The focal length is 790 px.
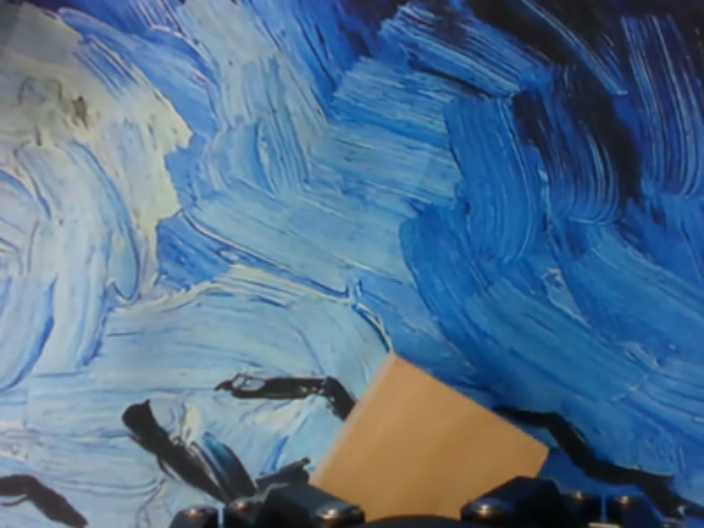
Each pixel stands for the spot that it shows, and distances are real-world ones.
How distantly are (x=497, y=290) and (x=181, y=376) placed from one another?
0.403 ft

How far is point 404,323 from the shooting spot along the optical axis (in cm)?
30.2

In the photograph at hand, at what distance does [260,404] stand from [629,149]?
174 mm

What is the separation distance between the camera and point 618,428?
11.83 inches

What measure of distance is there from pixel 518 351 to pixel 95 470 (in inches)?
6.37

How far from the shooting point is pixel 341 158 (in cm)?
30.6

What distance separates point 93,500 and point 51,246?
0.09m

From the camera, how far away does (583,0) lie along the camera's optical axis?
311mm

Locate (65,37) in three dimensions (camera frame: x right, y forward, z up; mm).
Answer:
(-105, 308, 84)

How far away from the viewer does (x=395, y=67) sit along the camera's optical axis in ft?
1.01

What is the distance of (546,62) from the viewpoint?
309mm

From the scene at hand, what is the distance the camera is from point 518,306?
30.3 cm

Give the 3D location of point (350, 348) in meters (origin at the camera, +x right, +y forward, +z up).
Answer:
(-0.001, 0.301, -0.032)

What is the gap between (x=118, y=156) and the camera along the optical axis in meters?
0.30

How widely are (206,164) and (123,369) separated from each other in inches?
3.21

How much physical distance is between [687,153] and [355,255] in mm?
139

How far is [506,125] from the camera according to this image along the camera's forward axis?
12.10 inches

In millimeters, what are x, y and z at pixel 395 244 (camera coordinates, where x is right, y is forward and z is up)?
(17, 304, 7)
